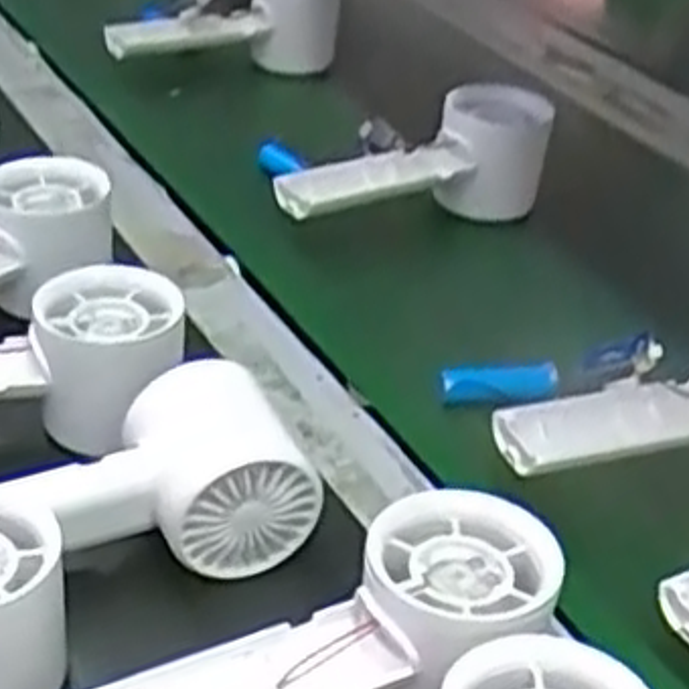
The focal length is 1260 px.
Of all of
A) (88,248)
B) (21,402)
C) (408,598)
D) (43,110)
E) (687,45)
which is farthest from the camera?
(687,45)

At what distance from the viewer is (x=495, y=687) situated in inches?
13.04

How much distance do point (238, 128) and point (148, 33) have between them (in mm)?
95

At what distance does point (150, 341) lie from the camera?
463mm

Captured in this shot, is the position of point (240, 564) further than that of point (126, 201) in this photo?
No

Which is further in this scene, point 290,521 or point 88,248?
point 88,248

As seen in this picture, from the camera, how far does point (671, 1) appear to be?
1.62m

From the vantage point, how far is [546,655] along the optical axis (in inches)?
13.25

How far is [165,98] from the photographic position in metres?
0.83

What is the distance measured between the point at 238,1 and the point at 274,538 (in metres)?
0.49

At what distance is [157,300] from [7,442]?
88mm

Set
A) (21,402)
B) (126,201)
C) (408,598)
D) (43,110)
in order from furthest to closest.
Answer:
(43,110) > (126,201) > (21,402) > (408,598)

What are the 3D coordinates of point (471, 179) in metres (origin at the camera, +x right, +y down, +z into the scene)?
(0.065, -0.085, 0.676)

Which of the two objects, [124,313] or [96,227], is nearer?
[124,313]

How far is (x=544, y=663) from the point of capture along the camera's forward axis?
1.102 ft

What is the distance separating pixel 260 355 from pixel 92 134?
25.6cm

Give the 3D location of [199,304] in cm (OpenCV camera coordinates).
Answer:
(-6.6, -1.8, 57.3)

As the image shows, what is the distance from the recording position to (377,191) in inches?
25.93

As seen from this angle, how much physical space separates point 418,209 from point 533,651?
0.37 meters

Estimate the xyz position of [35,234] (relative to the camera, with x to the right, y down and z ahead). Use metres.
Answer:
(-0.136, -0.048, 0.550)

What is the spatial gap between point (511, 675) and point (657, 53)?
4.704 feet

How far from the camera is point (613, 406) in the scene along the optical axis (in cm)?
50.5

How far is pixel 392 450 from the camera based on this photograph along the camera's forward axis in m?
0.51
